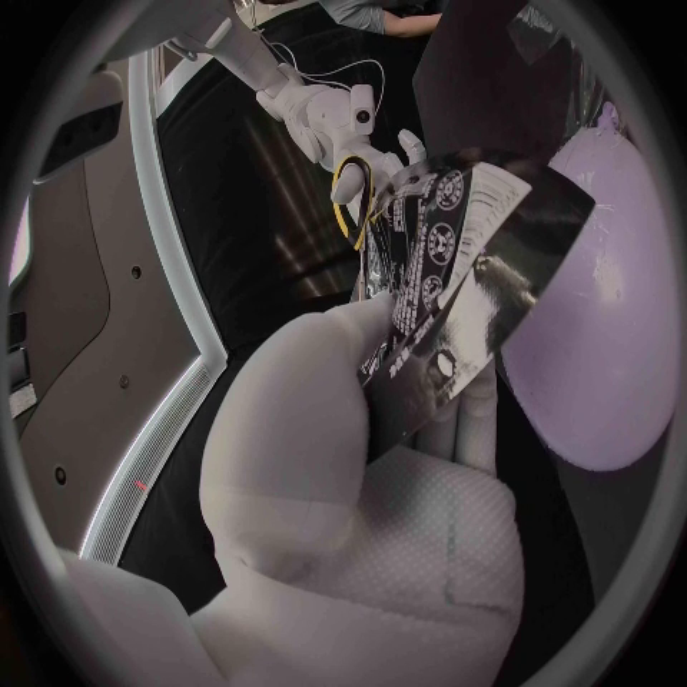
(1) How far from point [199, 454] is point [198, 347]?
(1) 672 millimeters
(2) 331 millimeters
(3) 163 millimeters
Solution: (1)
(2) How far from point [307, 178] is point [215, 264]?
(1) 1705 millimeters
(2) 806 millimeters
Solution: (2)
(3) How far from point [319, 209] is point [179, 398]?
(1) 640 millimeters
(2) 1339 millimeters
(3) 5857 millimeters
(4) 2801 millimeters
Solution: (2)
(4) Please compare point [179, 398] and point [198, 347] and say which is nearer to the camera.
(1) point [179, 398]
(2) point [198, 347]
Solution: (1)
